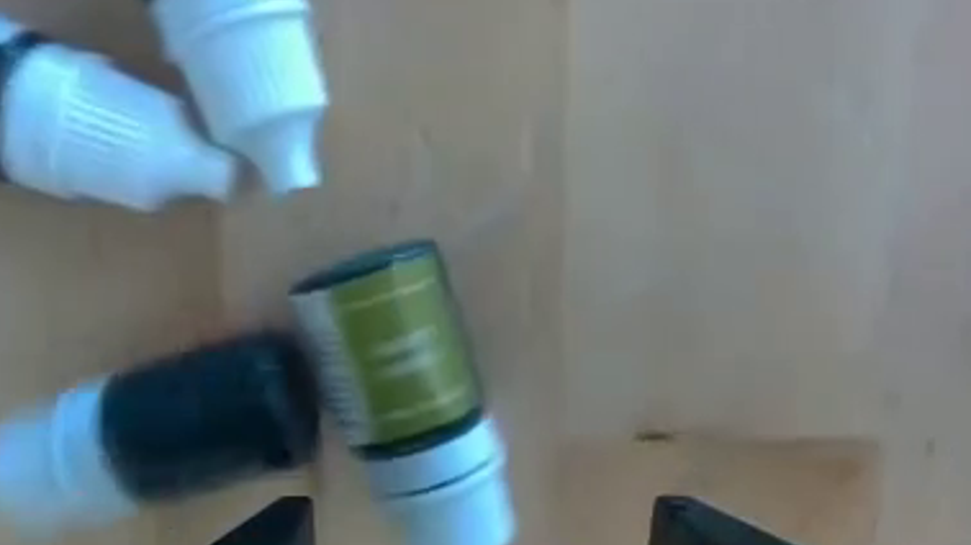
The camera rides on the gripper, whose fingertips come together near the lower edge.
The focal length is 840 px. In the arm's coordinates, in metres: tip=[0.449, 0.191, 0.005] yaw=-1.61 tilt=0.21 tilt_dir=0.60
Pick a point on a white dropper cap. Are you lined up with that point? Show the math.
White dropper cap: at (443, 489)
Going straight down, the gripper lands at: (505, 542)
Gap right in the image ≈ -0.008 m
Gap up in the image ≈ 0.009 m
Image right, in the arm's axes = (cos(yaw), sin(yaw)) = (cos(-1.61), sin(-1.61)) = (-0.039, -0.999)
Image up, in the arm's axes = (-sin(yaw), cos(yaw)) = (0.999, -0.039)
Move = gap right * image right + gap up * image up = -0.008 * (-0.039, -0.999) + 0.009 * (0.999, -0.039) = (0.009, 0.008) m
Goal = tip + move = (0.449, 0.191) + (0.009, 0.008) = (0.458, 0.199) m
Distance to move = sqrt(0.009^2 + 0.008^2) = 0.012 m
Lined up (within 0.02 m)? 0.012 < 0.02, so yes
